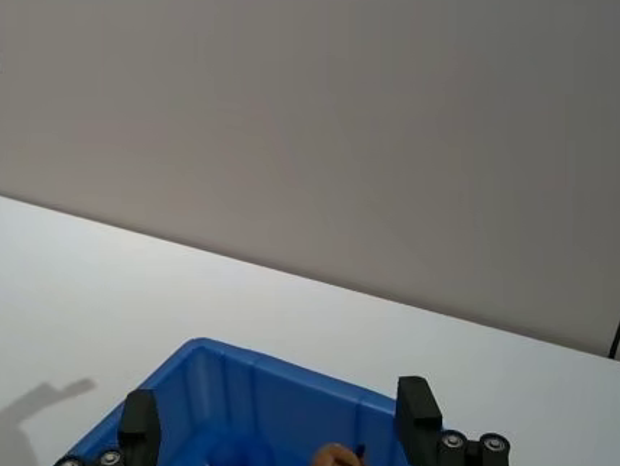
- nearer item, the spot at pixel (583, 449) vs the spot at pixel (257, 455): The spot at pixel (257, 455).
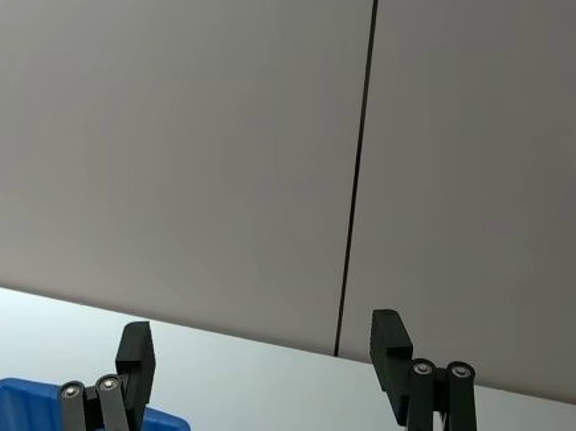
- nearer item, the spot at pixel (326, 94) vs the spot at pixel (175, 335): The spot at pixel (326, 94).
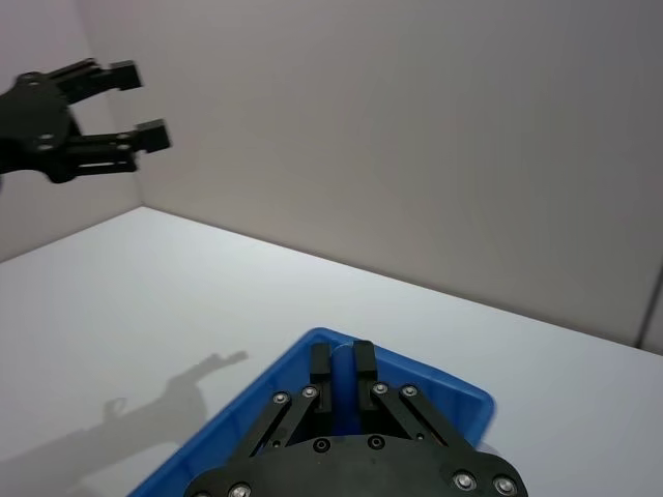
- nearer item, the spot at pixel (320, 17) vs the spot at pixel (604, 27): The spot at pixel (604, 27).
